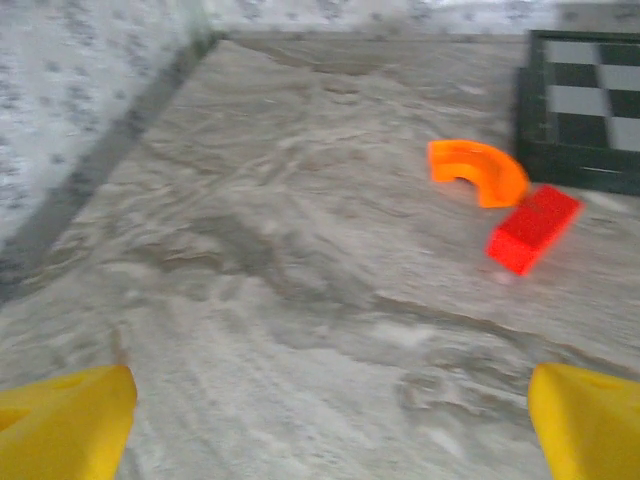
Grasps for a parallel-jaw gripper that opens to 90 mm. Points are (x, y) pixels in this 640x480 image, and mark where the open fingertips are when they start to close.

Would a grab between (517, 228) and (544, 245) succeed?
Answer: No

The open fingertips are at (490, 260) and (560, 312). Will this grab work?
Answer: No

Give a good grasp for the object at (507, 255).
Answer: [[498, 217], [565, 258]]

